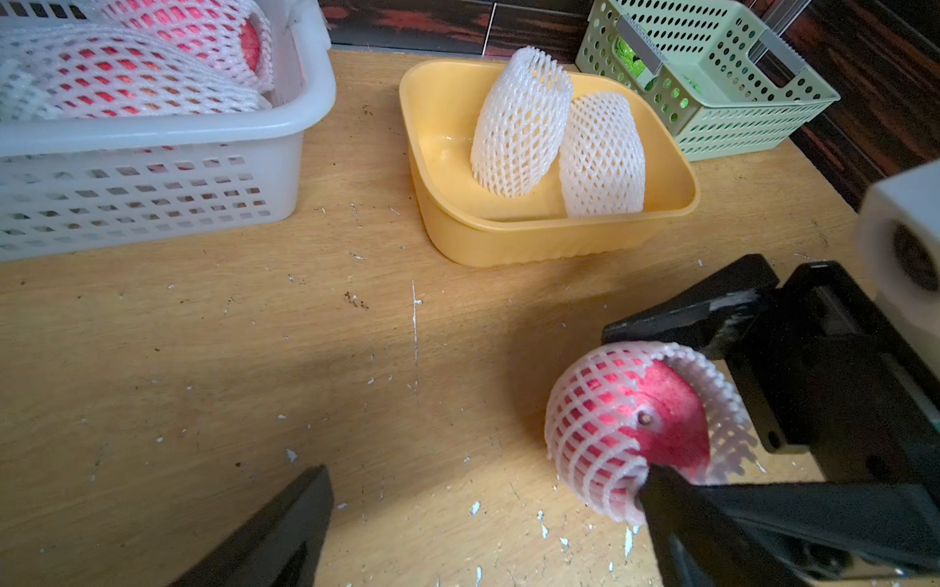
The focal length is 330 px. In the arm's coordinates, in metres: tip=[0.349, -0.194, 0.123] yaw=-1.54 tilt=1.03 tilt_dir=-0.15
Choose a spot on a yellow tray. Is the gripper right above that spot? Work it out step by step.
Yellow tray: pixel (487, 229)
Where the gripper would land: (427, 495)
Error right in the picture ≈ 0.018 m
Error up in the picture ≈ 0.134 m
Picture right, in the arm's axes = (cos(yaw), sin(yaw)) = (cos(-1.54), sin(-1.54)) = (0.031, -1.000)
Picture up, in the arm's axes = (-sin(yaw), cos(yaw)) = (1.000, 0.031)
Move = error right * picture right + error up * picture up = 0.018 * (0.031, -1.000) + 0.134 * (1.000, 0.031) = (0.135, -0.014) m
New position = tip + move = (0.349, -0.194) + (0.135, -0.014) = (0.484, -0.208) m
Length of the move = sqrt(0.135^2 + (-0.014)^2) = 0.136 m
Lined up (within 0.02 m)? 0.136 >= 0.02, so no
